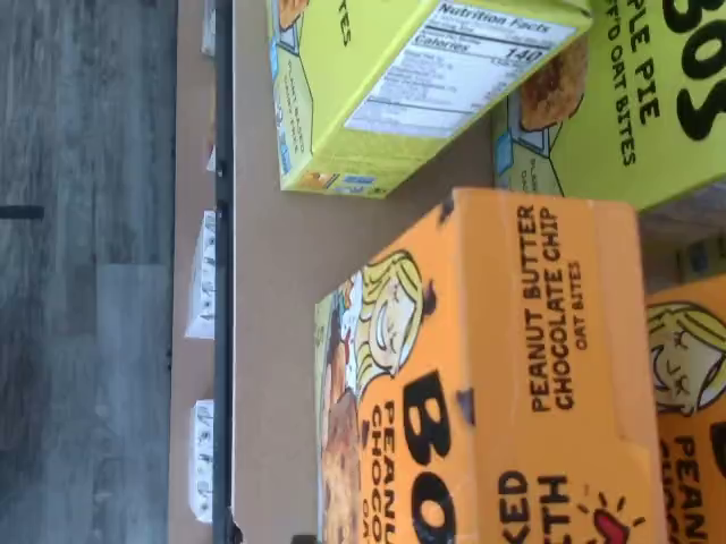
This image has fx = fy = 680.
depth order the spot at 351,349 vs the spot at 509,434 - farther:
the spot at 351,349
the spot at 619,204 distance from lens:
6 in
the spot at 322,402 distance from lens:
10 in
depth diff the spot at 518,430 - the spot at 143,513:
-30 in
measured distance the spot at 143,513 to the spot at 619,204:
35 in
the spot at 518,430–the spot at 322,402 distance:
5 in
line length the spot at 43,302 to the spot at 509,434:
36 in
